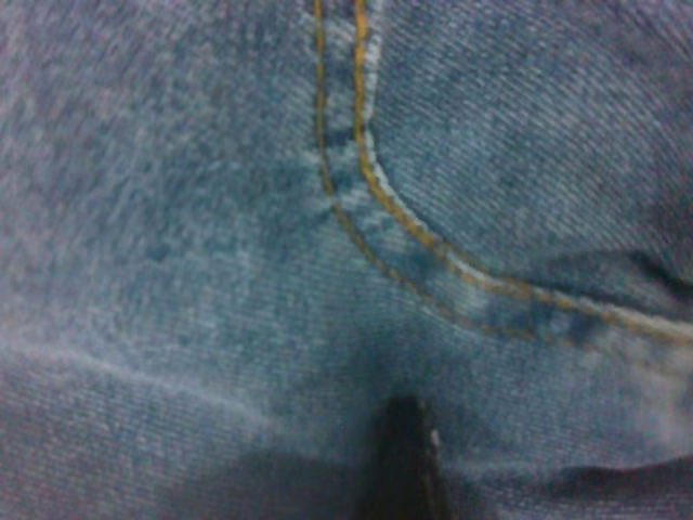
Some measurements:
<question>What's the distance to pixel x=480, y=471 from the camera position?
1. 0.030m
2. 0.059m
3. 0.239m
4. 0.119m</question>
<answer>4</answer>
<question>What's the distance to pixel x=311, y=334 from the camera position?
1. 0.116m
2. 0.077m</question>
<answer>1</answer>
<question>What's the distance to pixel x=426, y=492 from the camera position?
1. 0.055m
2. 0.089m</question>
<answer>2</answer>
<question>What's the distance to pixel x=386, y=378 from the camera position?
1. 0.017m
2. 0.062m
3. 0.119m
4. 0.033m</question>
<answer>3</answer>
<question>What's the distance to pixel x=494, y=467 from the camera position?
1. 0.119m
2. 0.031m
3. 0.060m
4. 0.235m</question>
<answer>1</answer>
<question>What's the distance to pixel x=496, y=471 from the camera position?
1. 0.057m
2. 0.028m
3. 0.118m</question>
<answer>3</answer>
